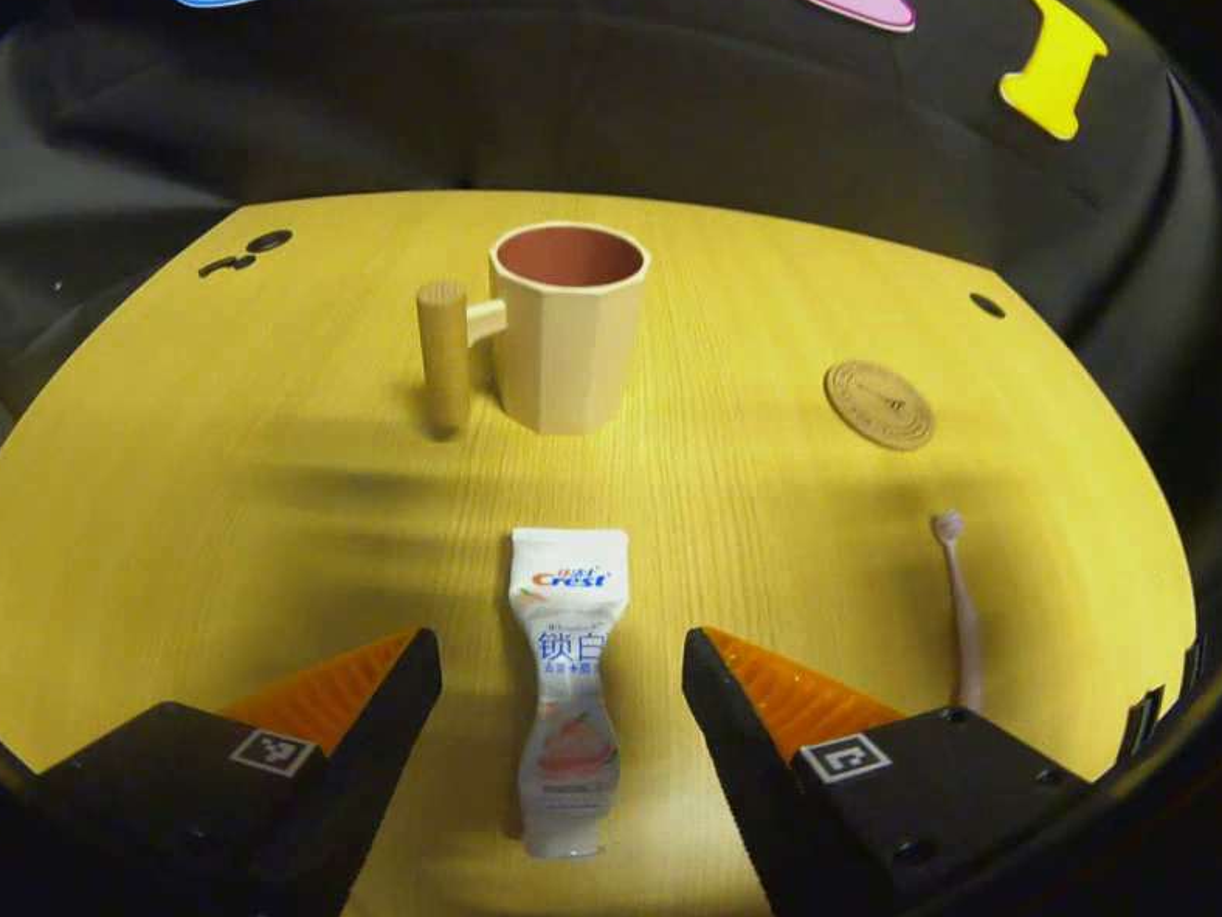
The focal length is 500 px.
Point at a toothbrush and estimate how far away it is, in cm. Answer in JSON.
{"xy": [946, 523], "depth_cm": 22.4}
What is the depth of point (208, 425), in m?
0.25
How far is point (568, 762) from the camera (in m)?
0.12
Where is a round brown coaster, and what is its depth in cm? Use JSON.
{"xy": [884, 407], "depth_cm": 29.2}
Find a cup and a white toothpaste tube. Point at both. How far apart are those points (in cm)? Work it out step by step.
Cup: at (566, 267), depth: about 25.6 cm
White toothpaste tube: at (566, 567), depth: about 18.9 cm
Offset in the image plane: about 16.0 cm
Depth offset = 25.6 - 18.9 = 6.7 cm
Total distance = sqrt(offset in the image plane^2 + depth offset^2) = sqrt(16.0^2 + 6.7^2) = 17.3 cm
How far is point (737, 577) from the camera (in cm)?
21.2
